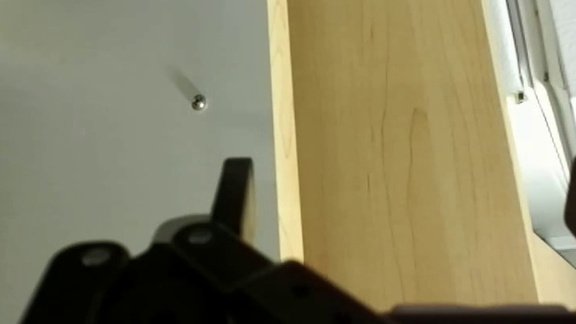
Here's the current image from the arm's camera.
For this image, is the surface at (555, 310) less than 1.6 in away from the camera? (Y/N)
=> N.
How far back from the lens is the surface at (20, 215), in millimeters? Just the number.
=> 363
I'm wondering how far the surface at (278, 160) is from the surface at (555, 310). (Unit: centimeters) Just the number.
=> 16.7
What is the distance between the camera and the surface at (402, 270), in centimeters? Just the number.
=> 27.8
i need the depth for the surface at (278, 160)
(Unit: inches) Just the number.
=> 10.1
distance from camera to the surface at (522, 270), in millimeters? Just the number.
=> 252
